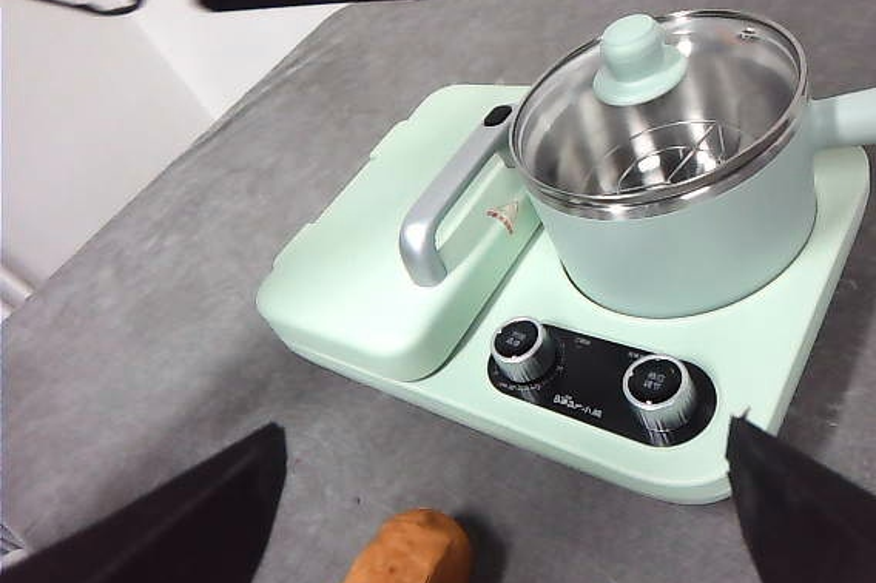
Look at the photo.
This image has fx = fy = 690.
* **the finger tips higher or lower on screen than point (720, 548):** Higher
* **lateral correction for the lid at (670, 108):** Right
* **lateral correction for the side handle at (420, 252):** Left
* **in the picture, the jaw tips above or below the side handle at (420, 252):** Below
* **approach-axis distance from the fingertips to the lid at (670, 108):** 25.1 cm
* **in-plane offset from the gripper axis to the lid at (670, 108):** Right 8.2 cm, up 2.5 cm
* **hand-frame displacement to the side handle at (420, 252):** Left 5.1 cm, down 6.4 cm, forward 28.7 cm
